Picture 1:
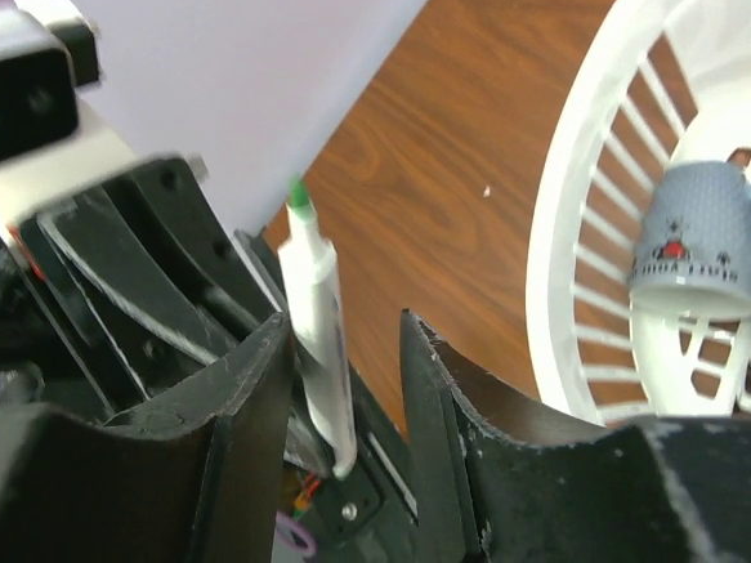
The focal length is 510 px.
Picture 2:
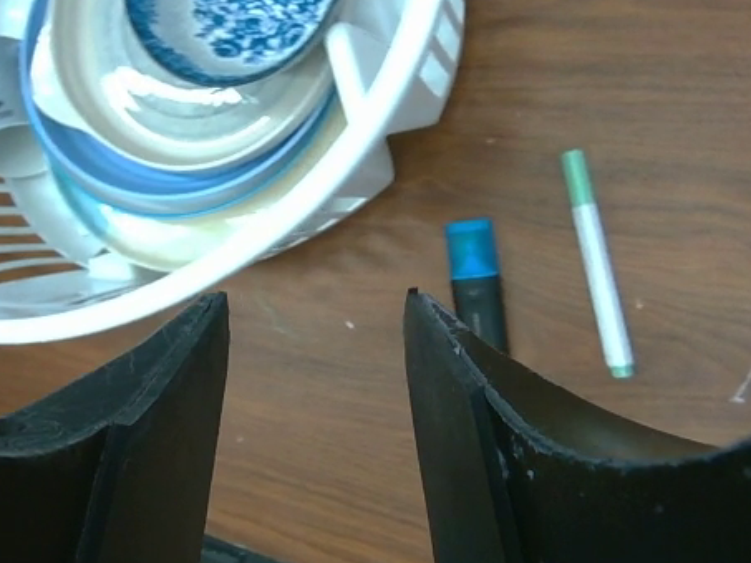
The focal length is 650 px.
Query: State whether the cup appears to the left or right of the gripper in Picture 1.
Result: right
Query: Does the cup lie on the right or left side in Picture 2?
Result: left
